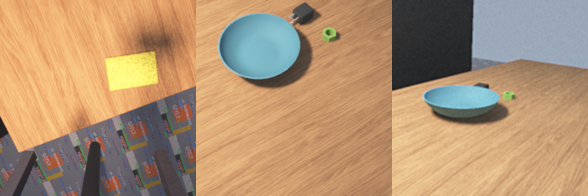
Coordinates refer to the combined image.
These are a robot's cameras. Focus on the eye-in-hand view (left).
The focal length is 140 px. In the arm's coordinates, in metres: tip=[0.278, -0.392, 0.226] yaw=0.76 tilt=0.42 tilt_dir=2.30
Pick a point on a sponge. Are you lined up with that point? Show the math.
Sponge: pixel (132, 70)
Going straight down, the gripper lands at: (99, 109)
Offset right in the image ~ 0.059 m
Offset up in the image ~ 0.074 m
Image right, in the arm's axes = (cos(yaw), sin(yaw)) = (cos(0.76), sin(0.76)) = (0.725, 0.689)
Image up, in the arm's axes = (-sin(yaw), cos(yaw)) = (-0.689, 0.725)
Move = offset right * image right + offset up * image up = 0.059 * (0.725, 0.689) + 0.074 * (-0.689, 0.725) = (-0.008, 0.094) m
New position = tip + move = (0.278, -0.392) + (-0.008, 0.094) = (0.270, -0.298) m
Length of the move = sqrt((-0.008)**2 + 0.094**2) = 0.094 m
Lined up (within 0.02 m)? 0.094 >= 0.02, so no
